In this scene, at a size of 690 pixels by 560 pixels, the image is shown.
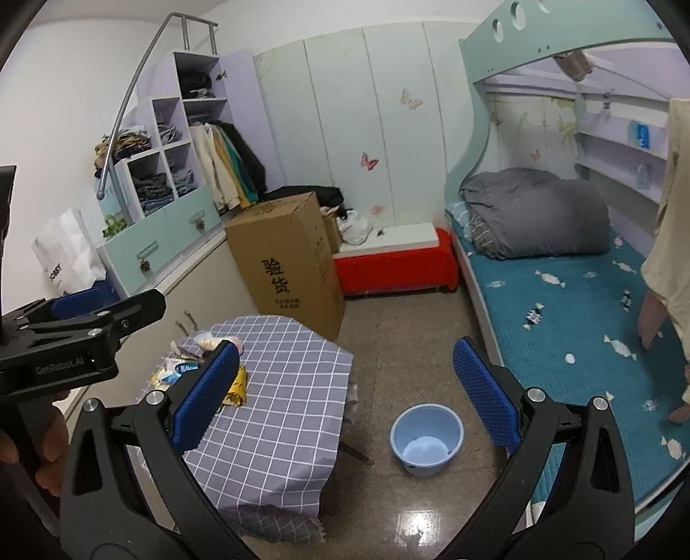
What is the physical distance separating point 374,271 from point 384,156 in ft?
2.527

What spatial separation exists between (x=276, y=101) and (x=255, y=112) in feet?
0.525

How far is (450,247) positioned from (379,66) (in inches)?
51.62

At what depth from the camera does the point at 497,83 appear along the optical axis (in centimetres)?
121.3

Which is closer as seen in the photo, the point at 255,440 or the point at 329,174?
the point at 255,440

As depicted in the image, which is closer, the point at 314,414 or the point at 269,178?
the point at 314,414

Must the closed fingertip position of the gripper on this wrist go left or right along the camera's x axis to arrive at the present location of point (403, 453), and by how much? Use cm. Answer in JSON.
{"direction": "right", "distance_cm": 22.5}

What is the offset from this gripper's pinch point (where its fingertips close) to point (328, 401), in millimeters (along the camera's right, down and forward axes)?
(-36, 222, 327)

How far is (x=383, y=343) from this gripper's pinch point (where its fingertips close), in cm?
142.2

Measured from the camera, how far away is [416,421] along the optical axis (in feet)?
2.794

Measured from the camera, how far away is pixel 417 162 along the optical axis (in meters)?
1.644

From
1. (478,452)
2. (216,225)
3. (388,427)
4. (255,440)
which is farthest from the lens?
(216,225)

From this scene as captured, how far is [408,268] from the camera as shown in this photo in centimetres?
164.2

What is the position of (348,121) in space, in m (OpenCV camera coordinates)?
(0.010, -0.948, 1.572)

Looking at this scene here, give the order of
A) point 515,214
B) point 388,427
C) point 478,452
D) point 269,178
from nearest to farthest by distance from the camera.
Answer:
point 478,452 → point 388,427 → point 515,214 → point 269,178

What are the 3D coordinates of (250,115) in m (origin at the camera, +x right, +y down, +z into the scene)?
(-0.662, -1.038, 1.539)

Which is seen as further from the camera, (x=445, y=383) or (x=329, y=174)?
(x=329, y=174)

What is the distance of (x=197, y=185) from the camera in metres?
1.305

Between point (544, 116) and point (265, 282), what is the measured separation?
2160 mm

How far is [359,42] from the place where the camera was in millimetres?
1266

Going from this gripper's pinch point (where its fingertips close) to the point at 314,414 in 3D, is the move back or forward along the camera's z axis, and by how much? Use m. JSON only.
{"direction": "forward", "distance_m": 0.305}

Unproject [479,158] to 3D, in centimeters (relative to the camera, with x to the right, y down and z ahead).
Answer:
(88.2, -71.4, 151.0)

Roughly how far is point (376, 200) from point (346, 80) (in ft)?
2.865

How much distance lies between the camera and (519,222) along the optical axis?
1071 millimetres

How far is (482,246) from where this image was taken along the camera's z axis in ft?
3.922

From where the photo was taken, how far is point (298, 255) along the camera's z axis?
131.2cm

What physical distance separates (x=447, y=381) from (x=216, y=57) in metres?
2.475
